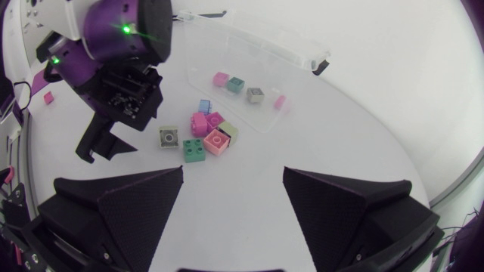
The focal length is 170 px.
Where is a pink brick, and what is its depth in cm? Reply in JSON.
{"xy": [215, 140], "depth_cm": 28.5}
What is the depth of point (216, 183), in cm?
24.9
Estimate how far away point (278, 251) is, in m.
0.189
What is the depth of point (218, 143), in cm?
27.7
